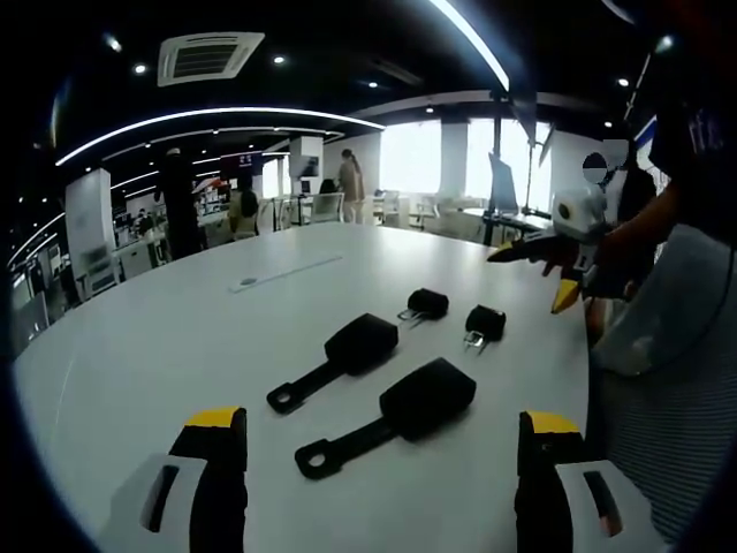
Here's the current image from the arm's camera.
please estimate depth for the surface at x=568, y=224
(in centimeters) The depth is 24.7 centimeters.
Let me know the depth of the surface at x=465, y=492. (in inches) The surface at x=465, y=492 sits about 4.9 inches away.
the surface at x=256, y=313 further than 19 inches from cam No
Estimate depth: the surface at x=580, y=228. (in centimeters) It's roughly 23.0 centimeters from the lens.
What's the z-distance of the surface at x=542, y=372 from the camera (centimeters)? Looks like 22.8 centimeters.
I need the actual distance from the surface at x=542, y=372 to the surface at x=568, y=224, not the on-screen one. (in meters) About 0.198 meters apart.
